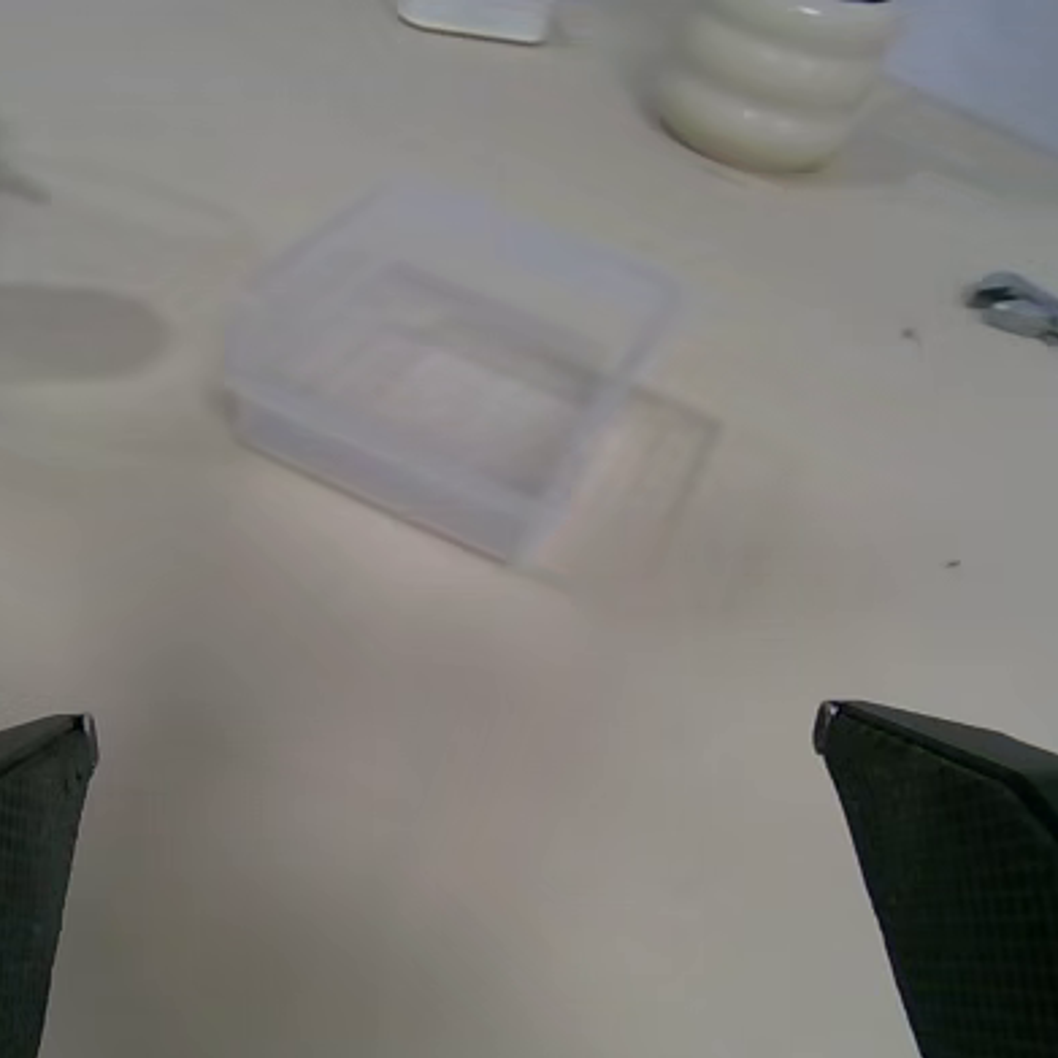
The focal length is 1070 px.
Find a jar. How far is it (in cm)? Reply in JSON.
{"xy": [767, 82], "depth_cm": 48.8}
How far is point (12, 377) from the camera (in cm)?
30.2
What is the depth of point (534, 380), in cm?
34.9
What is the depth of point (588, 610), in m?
0.279
